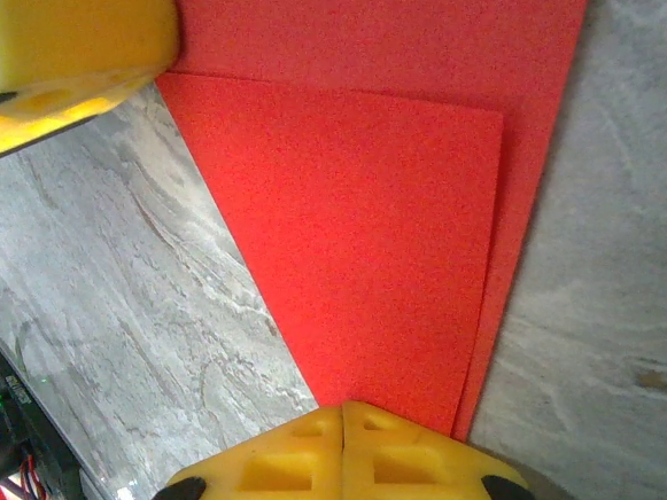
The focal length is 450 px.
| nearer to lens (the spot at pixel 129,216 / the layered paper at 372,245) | the layered paper at 372,245 |
